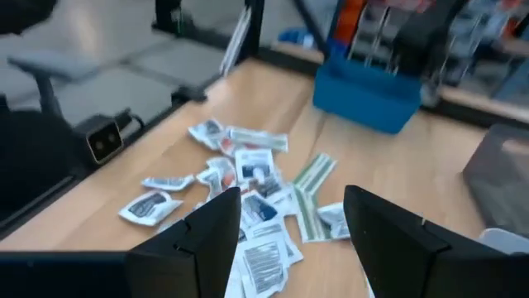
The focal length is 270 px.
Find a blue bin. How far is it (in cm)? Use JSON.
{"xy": [372, 96], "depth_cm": 46.1}
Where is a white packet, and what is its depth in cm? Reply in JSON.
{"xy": [145, 211], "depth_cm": 28.6}
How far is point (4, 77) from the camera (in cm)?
168.4
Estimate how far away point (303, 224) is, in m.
0.308
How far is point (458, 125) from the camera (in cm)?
55.8
